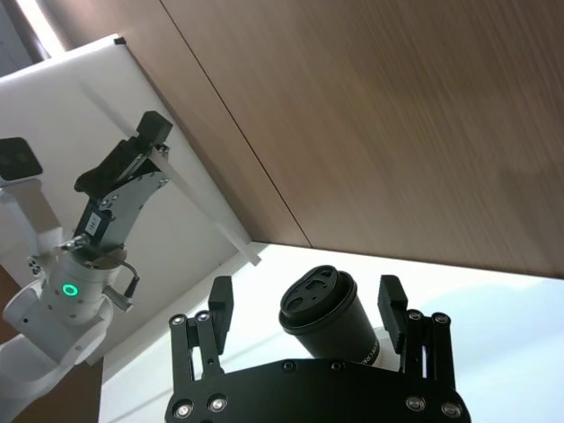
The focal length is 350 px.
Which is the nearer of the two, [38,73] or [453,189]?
[453,189]

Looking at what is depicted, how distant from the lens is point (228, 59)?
22.55 inches

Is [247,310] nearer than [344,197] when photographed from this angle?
No

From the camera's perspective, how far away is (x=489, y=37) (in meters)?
0.269

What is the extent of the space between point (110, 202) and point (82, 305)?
121mm

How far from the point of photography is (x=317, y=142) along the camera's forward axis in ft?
1.721

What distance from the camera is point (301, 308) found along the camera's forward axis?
0.351 meters

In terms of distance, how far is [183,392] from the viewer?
110 mm

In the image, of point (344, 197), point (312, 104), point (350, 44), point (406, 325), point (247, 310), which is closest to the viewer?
point (406, 325)

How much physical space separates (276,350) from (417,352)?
40.0 centimetres

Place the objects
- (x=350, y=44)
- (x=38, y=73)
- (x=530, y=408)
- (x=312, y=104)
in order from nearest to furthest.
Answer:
(x=530, y=408), (x=350, y=44), (x=312, y=104), (x=38, y=73)

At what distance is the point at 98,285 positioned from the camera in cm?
32.5

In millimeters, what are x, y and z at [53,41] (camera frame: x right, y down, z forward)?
(-901, -670, 1385)

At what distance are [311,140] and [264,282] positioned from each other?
1.057 feet

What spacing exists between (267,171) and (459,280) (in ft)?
1.331

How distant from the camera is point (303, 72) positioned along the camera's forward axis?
0.457 metres

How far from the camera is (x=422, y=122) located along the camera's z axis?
1.190ft

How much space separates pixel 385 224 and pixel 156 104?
0.657 metres

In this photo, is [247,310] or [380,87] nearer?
[380,87]

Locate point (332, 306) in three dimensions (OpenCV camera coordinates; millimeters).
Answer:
(49, 93, 343)

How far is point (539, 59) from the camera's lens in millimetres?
253

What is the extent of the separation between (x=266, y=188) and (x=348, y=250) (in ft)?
0.719

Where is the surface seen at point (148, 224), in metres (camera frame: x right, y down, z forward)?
(-0.328, 0.033, 0.869)
